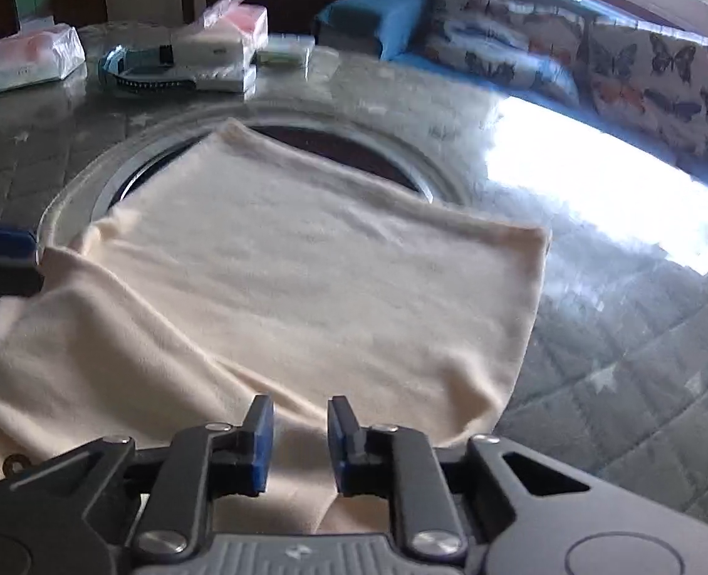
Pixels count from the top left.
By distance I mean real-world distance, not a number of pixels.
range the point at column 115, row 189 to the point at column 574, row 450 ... 367 millimeters.
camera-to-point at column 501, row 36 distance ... 1598 millimeters.
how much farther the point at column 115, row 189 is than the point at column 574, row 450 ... 105 millimeters.
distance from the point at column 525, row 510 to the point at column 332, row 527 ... 115 millimeters.
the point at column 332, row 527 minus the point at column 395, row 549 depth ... 101 millimeters.
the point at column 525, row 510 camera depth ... 63 millimeters.
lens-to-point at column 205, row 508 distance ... 63 millimeters.
